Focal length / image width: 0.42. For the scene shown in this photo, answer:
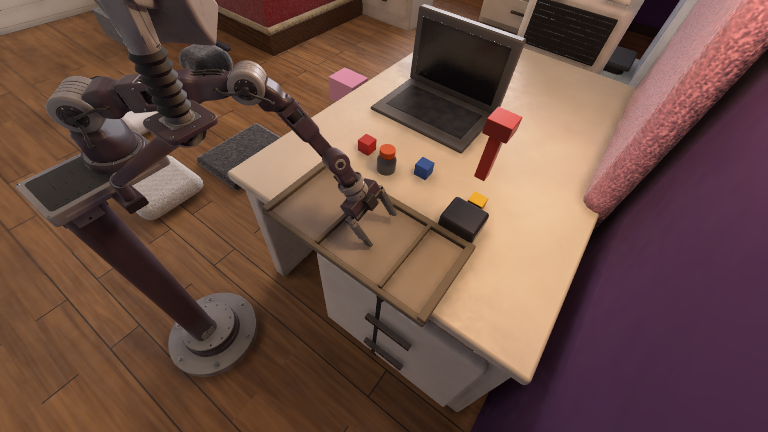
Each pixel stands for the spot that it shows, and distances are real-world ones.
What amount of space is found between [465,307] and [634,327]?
37.2 cm

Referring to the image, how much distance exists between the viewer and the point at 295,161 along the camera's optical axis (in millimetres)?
1189

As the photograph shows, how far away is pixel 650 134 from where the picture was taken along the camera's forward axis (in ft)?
2.940

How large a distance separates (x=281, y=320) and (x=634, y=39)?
15.419 ft

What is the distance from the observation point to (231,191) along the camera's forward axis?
2.021m

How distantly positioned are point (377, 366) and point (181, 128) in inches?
52.65

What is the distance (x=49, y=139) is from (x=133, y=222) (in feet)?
3.435

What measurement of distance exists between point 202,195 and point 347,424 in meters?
1.491

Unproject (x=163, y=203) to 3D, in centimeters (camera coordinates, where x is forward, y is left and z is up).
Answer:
(181.7, 120.1, 6.8)

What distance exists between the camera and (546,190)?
1.178 metres

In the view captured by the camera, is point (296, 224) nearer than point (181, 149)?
Yes

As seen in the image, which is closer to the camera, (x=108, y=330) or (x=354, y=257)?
(x=354, y=257)

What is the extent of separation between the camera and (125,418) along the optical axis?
1286mm

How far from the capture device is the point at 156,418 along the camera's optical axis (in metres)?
1.292

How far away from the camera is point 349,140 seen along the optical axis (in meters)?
1.278

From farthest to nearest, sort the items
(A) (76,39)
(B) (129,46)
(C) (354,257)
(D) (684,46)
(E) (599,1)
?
(A) (76,39)
(E) (599,1)
(D) (684,46)
(C) (354,257)
(B) (129,46)

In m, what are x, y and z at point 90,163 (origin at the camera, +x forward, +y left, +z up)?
(0.734, 0.646, 0.116)

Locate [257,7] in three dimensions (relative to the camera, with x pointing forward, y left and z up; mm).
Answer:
(2819, 1069, 1762)

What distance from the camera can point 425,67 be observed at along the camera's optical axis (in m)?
1.464

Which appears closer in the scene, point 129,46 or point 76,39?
point 129,46

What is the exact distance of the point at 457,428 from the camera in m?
1.335

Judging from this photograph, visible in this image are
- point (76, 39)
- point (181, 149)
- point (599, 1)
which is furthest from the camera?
point (76, 39)

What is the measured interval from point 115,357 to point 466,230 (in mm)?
1554
